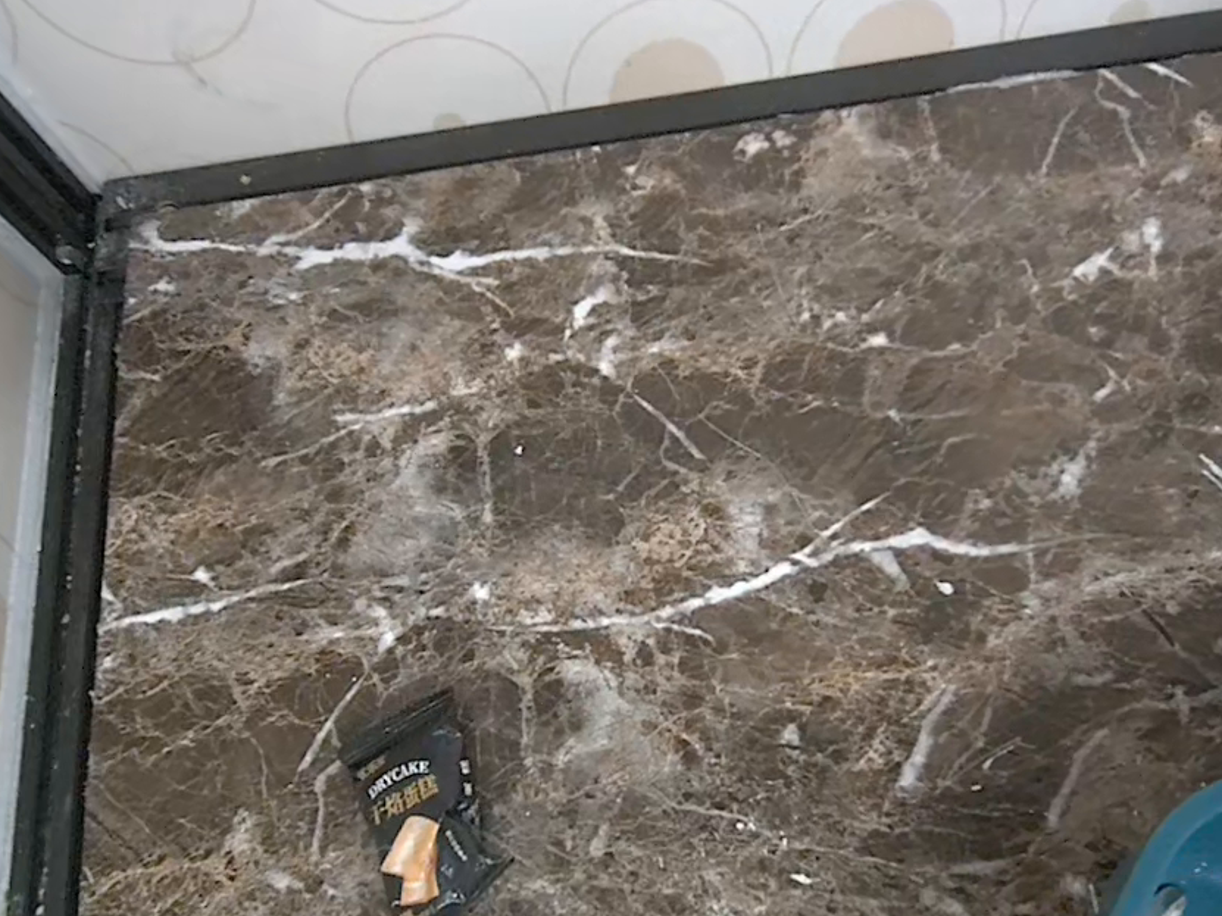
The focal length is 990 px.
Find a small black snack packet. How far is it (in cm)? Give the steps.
Position in the image: (411, 768)
Edge pixels: (367, 842), (478, 802)
Size in pixels = √((478 − 367)² + (842 − 802)²) = 118 px
Actual size ≈ 4.4 cm
Depth = focal length × actual size ÷ size in pixels = 990 × 4.4 ÷ 118 = 36.9 cm
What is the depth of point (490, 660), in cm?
40.5
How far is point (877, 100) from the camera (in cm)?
46.1
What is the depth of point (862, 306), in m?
0.430
